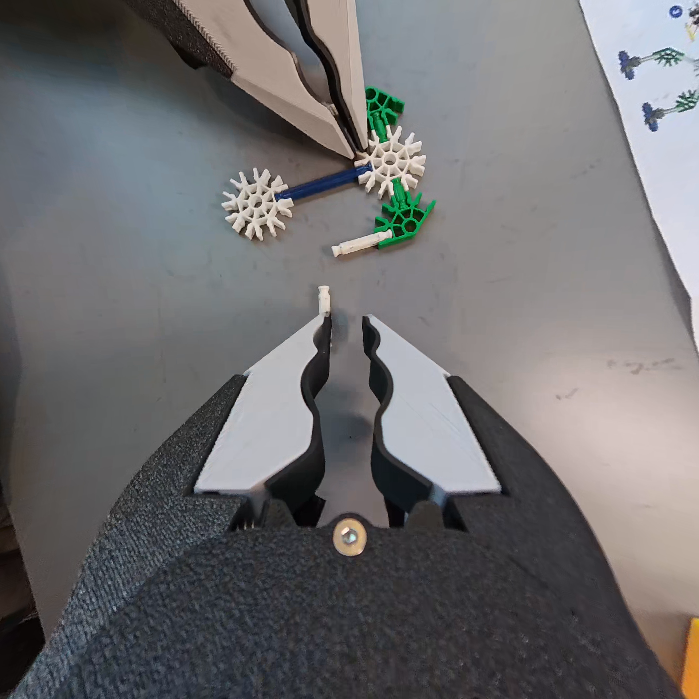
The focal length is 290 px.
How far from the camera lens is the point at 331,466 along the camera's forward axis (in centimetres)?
16.0

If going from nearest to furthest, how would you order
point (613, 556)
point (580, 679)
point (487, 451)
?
1. point (580, 679)
2. point (487, 451)
3. point (613, 556)

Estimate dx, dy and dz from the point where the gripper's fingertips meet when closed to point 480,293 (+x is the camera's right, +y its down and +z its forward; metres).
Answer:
(0.071, -0.016, 0.006)

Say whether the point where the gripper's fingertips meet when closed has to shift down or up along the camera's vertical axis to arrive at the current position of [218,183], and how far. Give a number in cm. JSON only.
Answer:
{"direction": "up", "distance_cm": 8.0}

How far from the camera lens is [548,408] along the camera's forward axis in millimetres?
155

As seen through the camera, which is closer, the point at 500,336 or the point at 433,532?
the point at 433,532

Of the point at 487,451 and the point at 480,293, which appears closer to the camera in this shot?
the point at 487,451

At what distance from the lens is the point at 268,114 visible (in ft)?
0.546

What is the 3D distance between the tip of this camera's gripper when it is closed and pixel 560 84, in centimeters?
17.3

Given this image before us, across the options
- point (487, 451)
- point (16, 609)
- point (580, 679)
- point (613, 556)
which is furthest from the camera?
point (16, 609)

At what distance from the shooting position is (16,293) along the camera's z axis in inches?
6.69

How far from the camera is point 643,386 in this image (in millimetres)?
153

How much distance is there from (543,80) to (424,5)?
7.9 centimetres

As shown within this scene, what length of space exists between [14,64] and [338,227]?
0.217m

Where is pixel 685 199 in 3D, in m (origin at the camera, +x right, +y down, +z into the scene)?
(0.177, -0.079, 0.155)

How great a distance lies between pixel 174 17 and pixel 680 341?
10.45 inches

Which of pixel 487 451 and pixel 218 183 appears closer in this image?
pixel 487 451

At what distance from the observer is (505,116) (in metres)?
0.161

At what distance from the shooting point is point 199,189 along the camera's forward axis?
0.167m

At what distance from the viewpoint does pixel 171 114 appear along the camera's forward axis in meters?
0.169

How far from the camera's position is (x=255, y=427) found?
7.8cm

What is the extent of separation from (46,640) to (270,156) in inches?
12.00

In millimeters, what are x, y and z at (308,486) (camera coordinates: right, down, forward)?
(-10, 34, 73)

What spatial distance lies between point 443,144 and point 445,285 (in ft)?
0.257

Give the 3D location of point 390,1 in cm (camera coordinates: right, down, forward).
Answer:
(2.3, -19.6, 16.5)

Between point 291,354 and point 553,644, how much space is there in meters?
0.090

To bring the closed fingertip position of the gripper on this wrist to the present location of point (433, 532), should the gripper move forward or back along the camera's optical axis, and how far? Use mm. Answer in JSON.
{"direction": "back", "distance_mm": 100}
